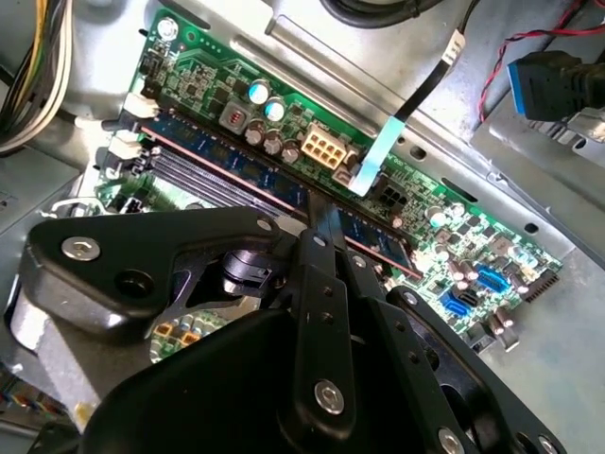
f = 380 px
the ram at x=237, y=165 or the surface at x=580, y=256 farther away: surface at x=580, y=256
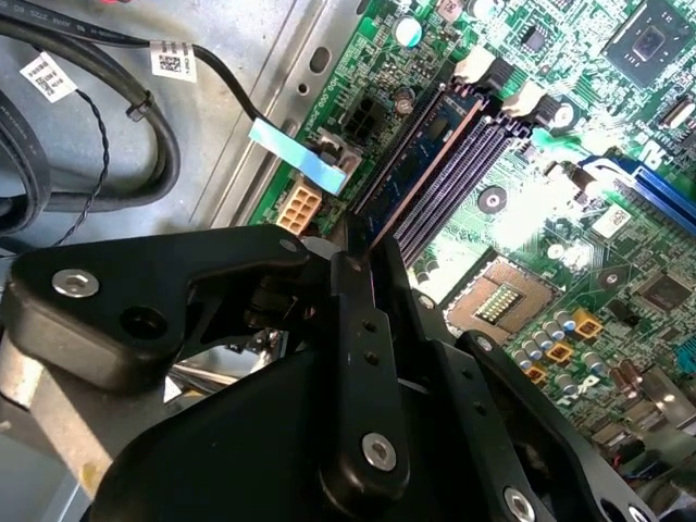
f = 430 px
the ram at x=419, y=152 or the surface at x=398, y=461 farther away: ram at x=419, y=152
